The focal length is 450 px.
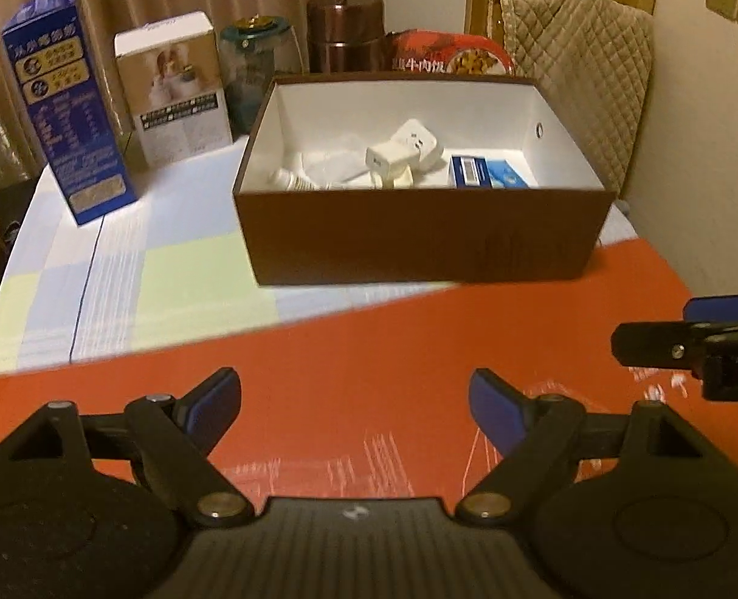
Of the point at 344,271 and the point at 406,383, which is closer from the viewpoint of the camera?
the point at 406,383

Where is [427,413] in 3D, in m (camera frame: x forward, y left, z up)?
(0.357, -0.047, -0.092)

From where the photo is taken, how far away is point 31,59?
322 mm

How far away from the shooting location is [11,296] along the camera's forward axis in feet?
1.38

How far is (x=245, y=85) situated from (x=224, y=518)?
1.976ft

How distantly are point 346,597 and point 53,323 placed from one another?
0.49 m

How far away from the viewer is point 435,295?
43.6 centimetres

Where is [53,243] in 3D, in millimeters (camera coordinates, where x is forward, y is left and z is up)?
(477, 406, 65)

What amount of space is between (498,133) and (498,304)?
0.27 metres

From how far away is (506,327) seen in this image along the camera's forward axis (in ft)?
1.34

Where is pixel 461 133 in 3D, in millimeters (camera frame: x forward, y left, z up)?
(568, -124, 220)

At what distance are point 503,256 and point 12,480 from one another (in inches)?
16.18

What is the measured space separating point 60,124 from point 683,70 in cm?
112.3

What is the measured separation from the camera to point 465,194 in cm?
35.3

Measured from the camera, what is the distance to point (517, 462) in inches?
2.92

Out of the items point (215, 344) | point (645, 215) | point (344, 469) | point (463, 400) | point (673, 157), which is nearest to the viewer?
point (344, 469)

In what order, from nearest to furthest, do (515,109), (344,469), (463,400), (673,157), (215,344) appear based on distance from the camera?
(344,469)
(463,400)
(215,344)
(515,109)
(673,157)

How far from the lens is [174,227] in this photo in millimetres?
496

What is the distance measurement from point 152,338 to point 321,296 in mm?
170

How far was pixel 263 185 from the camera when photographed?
0.46 meters

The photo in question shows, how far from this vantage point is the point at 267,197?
352 millimetres

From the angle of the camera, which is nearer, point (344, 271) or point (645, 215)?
point (344, 271)
